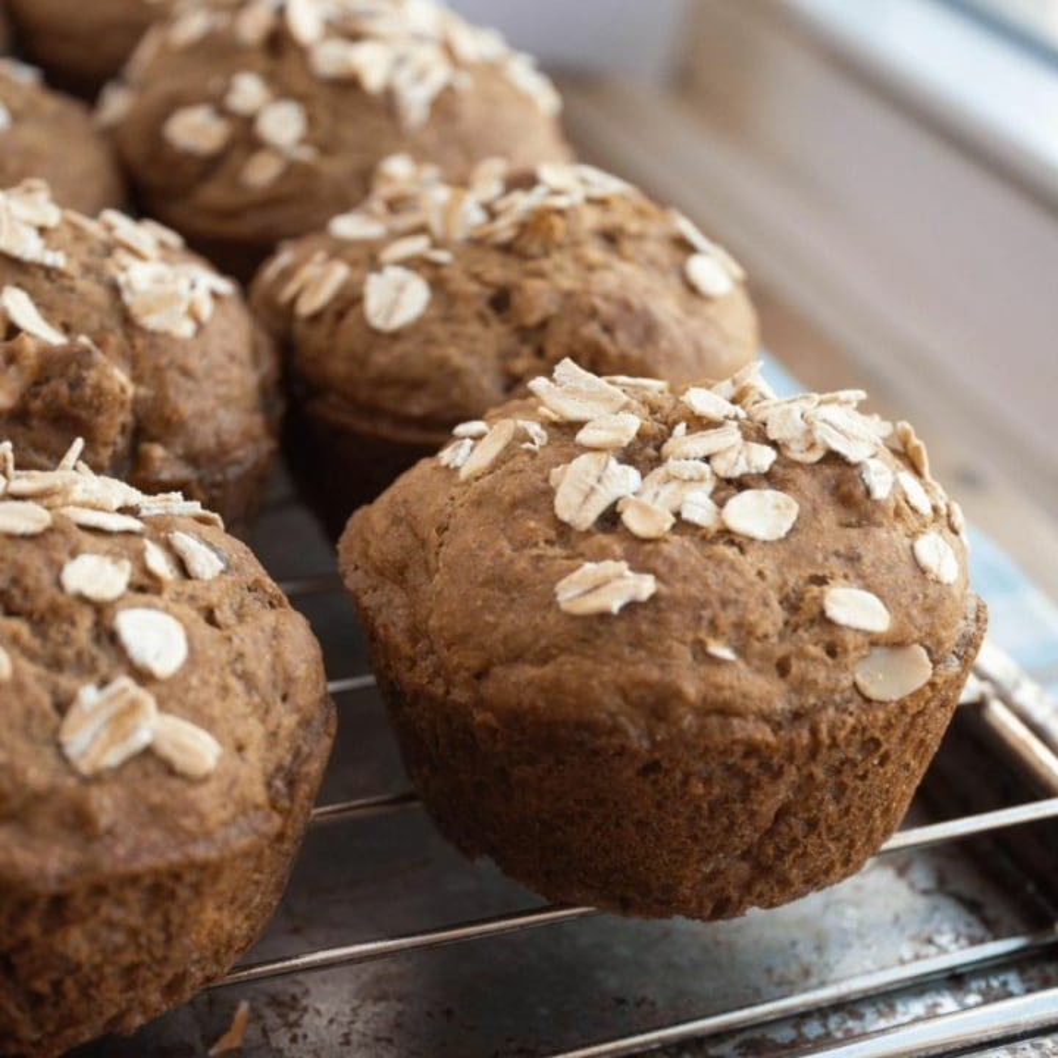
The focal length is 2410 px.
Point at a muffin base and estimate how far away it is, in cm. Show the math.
Location: (676, 797)
Edge pixels: (425, 805), (919, 779)
Size in the image = √((919 - 425)² + (805 - 779)²) = 495 px
Physical size ≈ 5.7 cm
Distance from the camera = focal length · physical size / size in the image = 2410 · 5.7 / 495 = 27.8 cm
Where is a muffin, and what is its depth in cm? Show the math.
Location: (667, 635)
Edge pixels: (363, 626), (976, 648)
Size in the image = √((976 - 363)² + (648 - 626)²) = 613 px
Physical size ≈ 7.0 cm
Distance from the camera = focal length · physical size / size in the image = 2410 · 7.0 / 613 = 27.5 cm
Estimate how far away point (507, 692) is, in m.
0.268
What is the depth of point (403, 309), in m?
0.333
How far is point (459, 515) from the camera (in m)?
0.284
